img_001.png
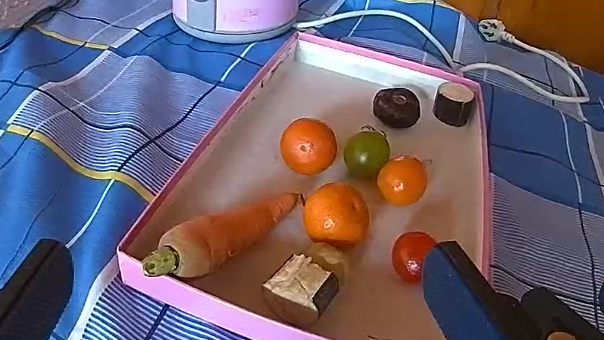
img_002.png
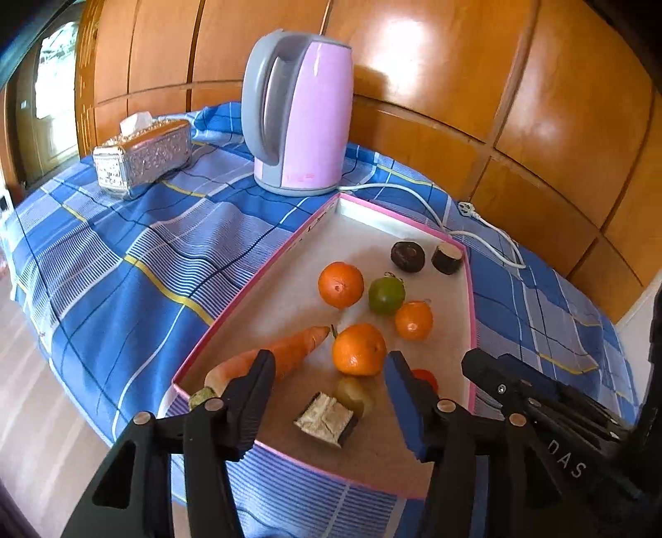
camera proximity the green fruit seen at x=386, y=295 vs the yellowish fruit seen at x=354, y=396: the yellowish fruit
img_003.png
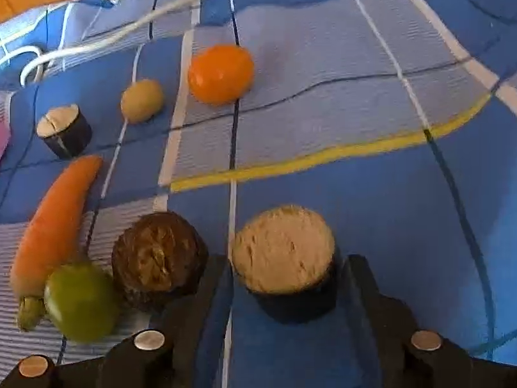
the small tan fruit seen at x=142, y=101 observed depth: 226 millimeters
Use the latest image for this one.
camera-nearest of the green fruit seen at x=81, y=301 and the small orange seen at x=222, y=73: the green fruit
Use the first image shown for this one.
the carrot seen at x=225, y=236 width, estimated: 25 millimeters
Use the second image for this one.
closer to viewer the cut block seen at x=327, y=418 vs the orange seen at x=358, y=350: the cut block
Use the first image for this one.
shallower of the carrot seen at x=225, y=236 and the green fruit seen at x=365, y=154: the carrot
